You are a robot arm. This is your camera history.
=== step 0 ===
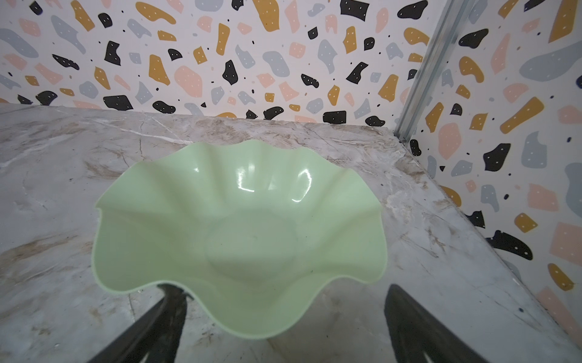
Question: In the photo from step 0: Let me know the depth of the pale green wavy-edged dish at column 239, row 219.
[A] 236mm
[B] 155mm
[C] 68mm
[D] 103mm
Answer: [A] 236mm

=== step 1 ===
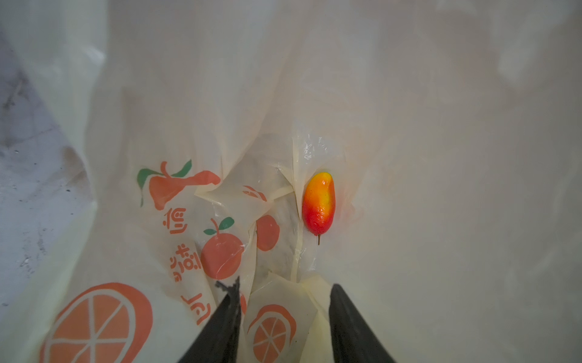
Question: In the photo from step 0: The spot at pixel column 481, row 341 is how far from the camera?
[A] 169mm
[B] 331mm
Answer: [A] 169mm

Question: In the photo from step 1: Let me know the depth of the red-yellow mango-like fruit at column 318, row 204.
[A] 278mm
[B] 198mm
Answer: [A] 278mm

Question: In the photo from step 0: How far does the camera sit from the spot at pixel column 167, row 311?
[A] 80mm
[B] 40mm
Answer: [A] 80mm

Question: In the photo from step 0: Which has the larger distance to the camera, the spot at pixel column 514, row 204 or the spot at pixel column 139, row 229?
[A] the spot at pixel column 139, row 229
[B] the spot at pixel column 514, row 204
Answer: [B] the spot at pixel column 514, row 204

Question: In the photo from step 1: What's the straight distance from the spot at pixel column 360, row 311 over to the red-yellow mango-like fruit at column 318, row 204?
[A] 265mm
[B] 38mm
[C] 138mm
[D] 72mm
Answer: [C] 138mm

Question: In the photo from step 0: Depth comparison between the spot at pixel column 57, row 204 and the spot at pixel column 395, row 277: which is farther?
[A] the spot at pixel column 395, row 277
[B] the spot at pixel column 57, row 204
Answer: [B] the spot at pixel column 57, row 204

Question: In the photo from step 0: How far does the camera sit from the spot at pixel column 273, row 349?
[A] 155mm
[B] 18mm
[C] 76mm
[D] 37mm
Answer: [A] 155mm

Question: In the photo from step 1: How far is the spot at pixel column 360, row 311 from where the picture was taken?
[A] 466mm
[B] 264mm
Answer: [B] 264mm

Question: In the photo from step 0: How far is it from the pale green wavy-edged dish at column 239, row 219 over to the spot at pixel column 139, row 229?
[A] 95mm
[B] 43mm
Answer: [A] 95mm

